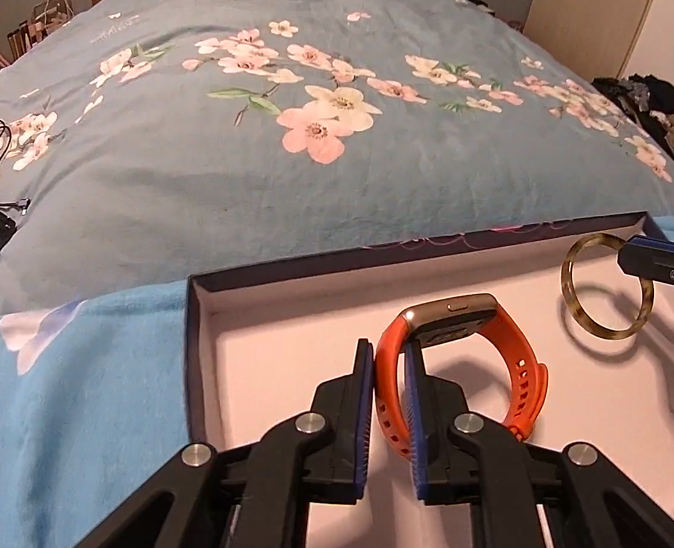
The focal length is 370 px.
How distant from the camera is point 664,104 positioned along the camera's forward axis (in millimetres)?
944

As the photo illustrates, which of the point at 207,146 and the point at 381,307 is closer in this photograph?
the point at 381,307

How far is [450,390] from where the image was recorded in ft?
0.286

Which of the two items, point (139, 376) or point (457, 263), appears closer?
point (139, 376)

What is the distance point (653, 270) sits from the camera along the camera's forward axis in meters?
0.143

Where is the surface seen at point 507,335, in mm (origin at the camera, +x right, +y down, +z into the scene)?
(65, 24, 132)

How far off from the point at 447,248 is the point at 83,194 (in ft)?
1.094

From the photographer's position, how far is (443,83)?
571 mm

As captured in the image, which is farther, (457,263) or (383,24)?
(383,24)

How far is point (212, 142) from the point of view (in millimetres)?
333

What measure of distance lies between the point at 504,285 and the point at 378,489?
129 mm

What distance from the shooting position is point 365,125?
38.2cm

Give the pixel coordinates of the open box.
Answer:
(200, 352)

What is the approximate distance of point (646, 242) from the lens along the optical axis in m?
0.154

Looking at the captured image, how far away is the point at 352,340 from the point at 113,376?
0.118m

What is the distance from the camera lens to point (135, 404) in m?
0.144

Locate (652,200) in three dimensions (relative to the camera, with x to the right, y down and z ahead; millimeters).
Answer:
(475, -108, 406)

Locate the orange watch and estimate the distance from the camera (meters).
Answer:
[461,370], 0.162 meters

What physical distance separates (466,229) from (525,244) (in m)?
0.170
